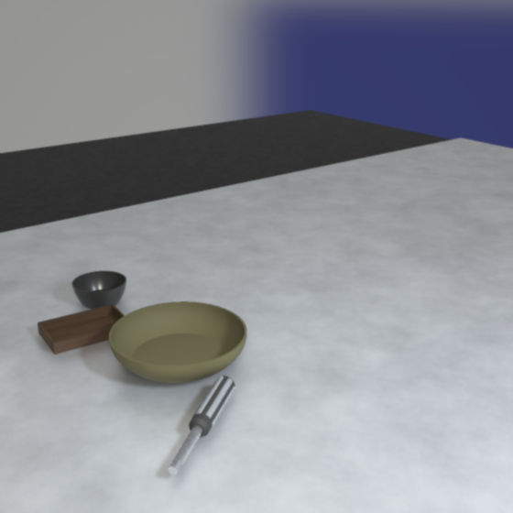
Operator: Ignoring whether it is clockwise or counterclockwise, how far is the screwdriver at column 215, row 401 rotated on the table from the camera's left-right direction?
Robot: Approx. 74 degrees.
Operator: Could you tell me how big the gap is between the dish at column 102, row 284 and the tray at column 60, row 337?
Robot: Approx. 1 centimeter.
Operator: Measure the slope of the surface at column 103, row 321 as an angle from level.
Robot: Approx. 2 degrees.
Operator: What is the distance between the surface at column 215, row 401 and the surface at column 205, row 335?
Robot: Approx. 15 centimeters.
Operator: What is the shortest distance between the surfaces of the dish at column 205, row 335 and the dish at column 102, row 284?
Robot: Approx. 7 centimeters.
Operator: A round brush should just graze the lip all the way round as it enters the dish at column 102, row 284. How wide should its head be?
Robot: Approx. 6 centimeters.
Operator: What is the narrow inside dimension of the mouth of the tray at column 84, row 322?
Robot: Approx. 5 centimeters.
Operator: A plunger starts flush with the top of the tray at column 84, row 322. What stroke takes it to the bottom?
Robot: Approx. 1 centimeter.
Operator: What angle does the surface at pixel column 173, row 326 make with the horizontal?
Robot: Approx. 42 degrees.
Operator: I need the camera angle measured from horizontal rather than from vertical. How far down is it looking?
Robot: Approx. 22 degrees.
